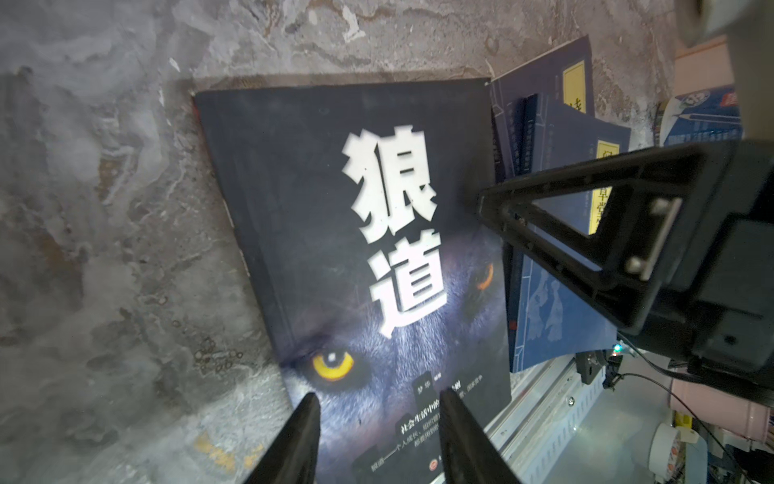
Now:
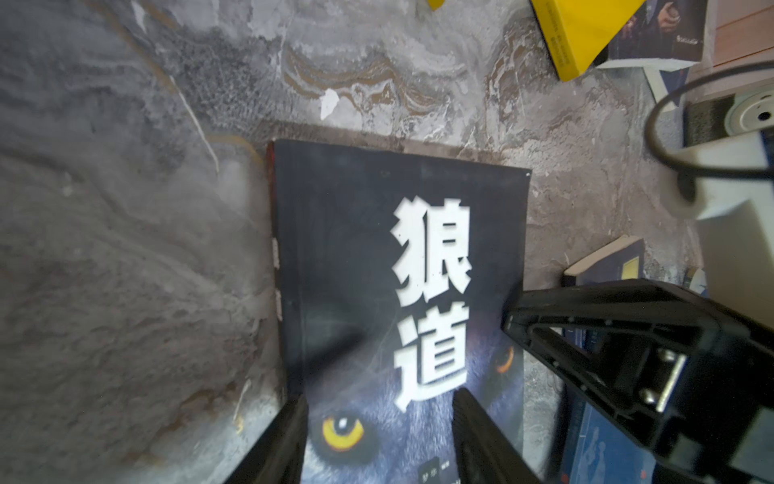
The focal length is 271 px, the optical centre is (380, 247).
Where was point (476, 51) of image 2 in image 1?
out of view
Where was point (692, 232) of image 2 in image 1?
[663, 55]
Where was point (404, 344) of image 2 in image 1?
moved
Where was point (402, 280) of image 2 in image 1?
moved
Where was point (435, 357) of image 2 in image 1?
moved
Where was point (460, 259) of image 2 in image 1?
moved
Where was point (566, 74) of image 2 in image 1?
out of view
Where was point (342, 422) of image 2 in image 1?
moved
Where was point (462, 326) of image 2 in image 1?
moved
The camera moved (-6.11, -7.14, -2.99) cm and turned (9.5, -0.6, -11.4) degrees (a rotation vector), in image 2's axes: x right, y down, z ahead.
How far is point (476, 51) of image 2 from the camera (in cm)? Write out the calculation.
Same point in image 1: out of view, so can't triangulate
Depth by eye ≈ 15.3 cm
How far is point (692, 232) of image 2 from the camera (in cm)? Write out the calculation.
Same point in image 1: (663, 55)
Lens distortion: small, but non-square pixels can throw off triangulation
Depth by eye ≈ 39.8 cm
